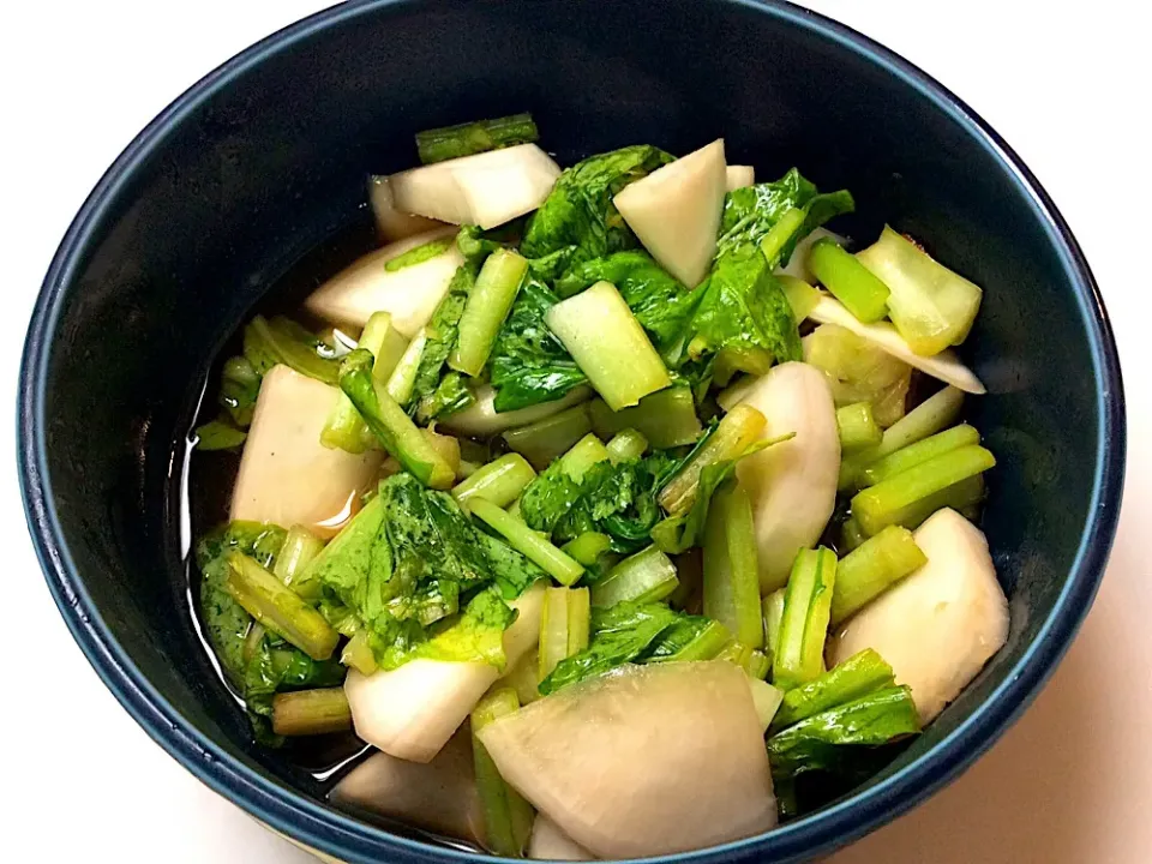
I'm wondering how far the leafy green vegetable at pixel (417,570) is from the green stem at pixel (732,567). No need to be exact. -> ~2 inches
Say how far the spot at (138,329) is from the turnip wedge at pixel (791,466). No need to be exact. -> ~4 inches
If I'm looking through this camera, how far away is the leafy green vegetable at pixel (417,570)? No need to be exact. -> ~10 inches
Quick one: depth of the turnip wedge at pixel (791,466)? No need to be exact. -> ~11 inches
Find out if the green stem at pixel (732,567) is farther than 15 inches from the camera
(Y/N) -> N
